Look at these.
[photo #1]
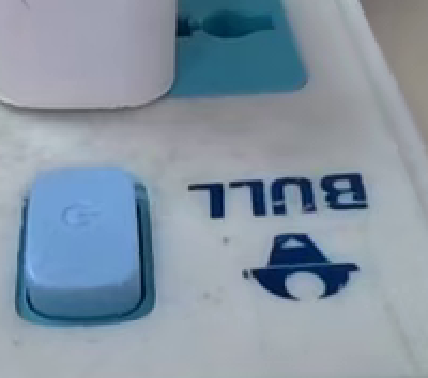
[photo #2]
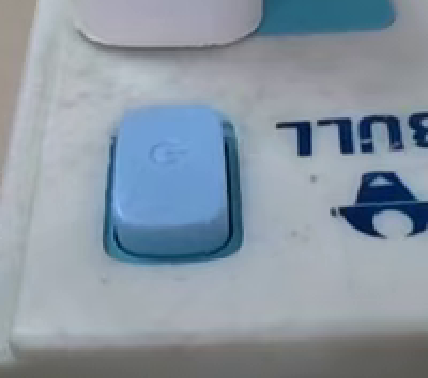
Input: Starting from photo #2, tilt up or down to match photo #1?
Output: up
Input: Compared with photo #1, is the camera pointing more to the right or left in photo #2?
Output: left
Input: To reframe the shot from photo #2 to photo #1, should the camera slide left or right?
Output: right
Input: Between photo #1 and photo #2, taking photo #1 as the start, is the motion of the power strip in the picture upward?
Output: yes
